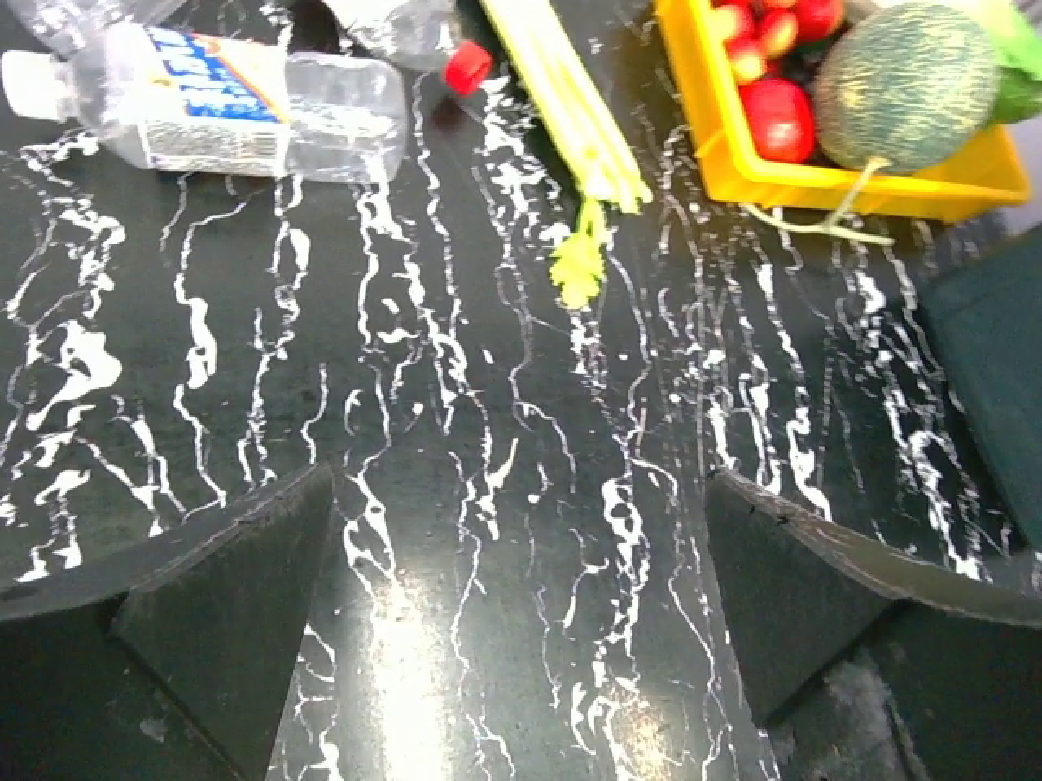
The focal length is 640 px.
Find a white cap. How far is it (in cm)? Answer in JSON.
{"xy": [35, 88], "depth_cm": 31.1}
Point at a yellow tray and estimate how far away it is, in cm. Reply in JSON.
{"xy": [982, 179], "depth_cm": 65.0}
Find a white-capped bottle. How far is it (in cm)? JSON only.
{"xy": [62, 25], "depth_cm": 36.7}
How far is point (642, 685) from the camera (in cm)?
38.8
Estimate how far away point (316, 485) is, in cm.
13.9
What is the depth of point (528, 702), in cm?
35.9
